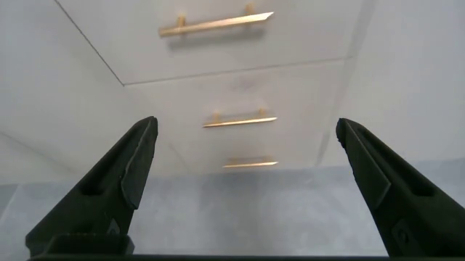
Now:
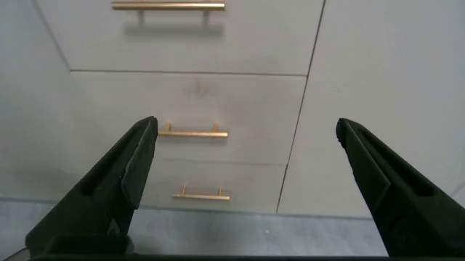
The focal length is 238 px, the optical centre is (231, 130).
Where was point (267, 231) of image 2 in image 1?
[309, 183]
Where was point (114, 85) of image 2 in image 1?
[170, 92]
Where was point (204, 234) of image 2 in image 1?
[254, 191]
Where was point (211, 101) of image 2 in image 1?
[256, 91]
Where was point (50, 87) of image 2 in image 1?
[117, 101]
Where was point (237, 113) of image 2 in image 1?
[280, 97]
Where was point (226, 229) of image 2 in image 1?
[273, 185]
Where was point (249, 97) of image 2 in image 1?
[290, 83]
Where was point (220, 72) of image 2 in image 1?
[263, 68]
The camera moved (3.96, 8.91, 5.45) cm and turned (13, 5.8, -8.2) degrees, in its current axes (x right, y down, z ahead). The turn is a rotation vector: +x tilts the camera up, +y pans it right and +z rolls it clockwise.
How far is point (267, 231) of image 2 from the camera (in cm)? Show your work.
In image 1: (309, 183)
Lens distortion: small
Corrected for the turn = (309, 183) rotated by (-13, -5.8, 8.2) degrees = (276, 251)
Shift in y = 251 - 231 = 20 px
Pixels from centre = 251 - 130 = 121 px
Depth = (focal length * move down - pixels from centre * move ahead) / shift = (238 * 8.91 - 121 * 5.45) / 20 = (2120.58 - 659.45) / 20 = 1461.13 / 20 = 73.1 cm
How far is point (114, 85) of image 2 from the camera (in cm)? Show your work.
In image 1: (170, 92)
Lens distortion: small
Corrected for the turn = (170, 92) rotated by (-13, -5.8, 8.2) degrees = (147, 136)
Shift in y = 136 - 85 = 51 px
Pixels from centre = 136 - 130 = 6 px
Depth = (focal length * move down - pixels from centre * move ahead) / shift = (238 * 8.91 - 6 * 5.45) / 51 = (2120.58 - 32.7) / 51 = 2087.88 / 51 = 40.9 cm
